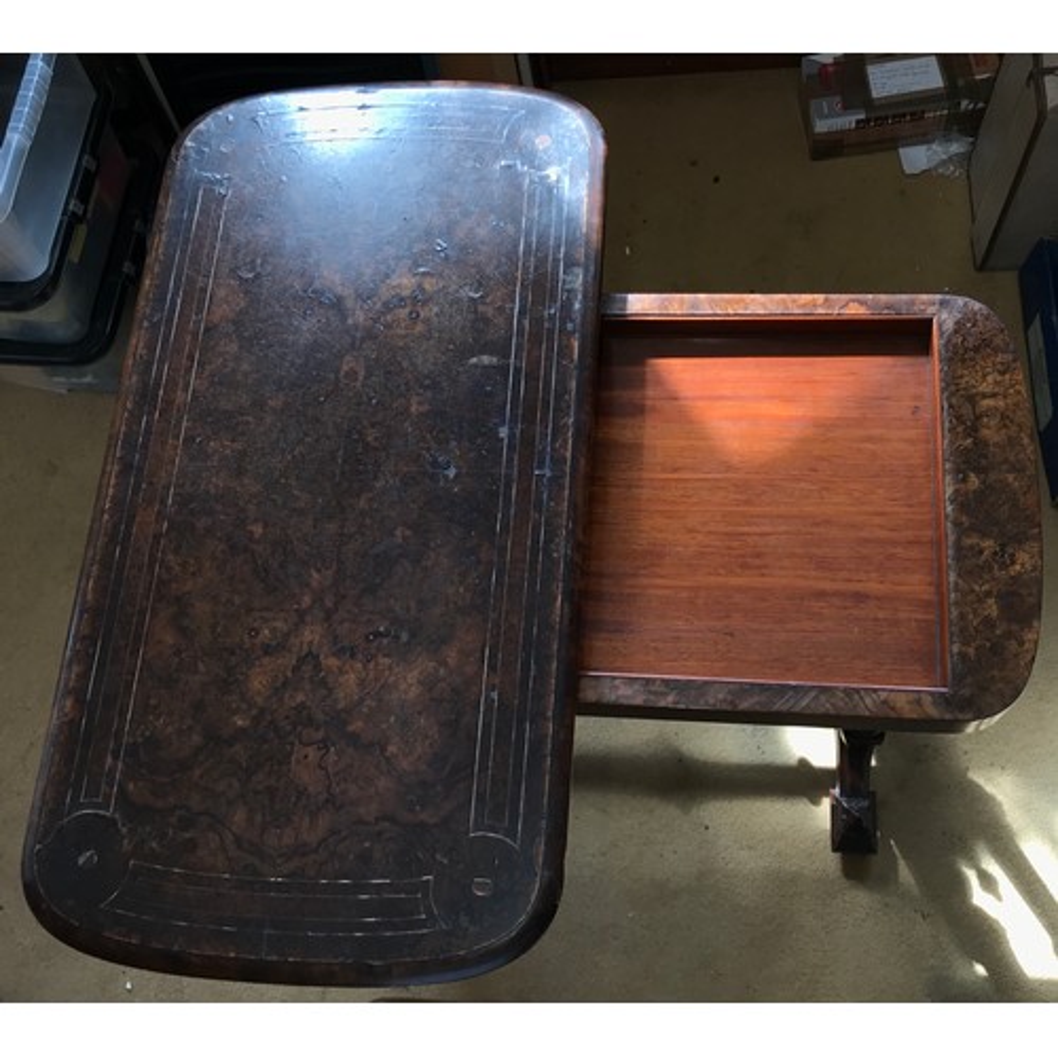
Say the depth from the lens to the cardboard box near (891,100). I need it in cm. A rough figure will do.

278 centimetres

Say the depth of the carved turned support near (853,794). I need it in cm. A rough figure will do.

242 centimetres

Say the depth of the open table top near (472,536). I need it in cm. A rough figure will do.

196 centimetres

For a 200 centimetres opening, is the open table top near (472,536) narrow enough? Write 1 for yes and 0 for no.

1

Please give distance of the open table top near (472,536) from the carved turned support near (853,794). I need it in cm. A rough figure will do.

76 centimetres

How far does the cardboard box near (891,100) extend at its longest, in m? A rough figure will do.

0.29 metres

